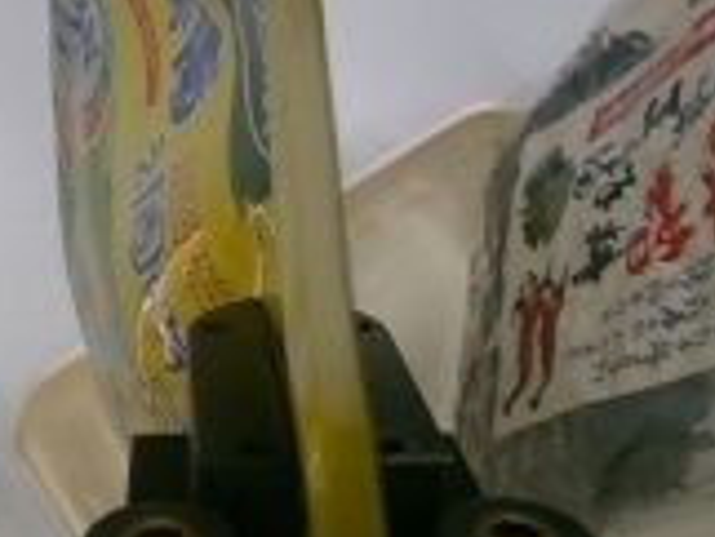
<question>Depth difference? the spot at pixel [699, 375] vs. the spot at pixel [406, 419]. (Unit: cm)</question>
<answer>12.2 cm.</answer>
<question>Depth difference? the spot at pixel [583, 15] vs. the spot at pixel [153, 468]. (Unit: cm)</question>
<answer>37.6 cm.</answer>
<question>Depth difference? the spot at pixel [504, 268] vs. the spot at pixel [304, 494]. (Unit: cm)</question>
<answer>23.4 cm.</answer>
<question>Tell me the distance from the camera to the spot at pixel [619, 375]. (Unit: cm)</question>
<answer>23.8 cm.</answer>
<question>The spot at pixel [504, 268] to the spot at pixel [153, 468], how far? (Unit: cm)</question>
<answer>23.4 cm.</answer>
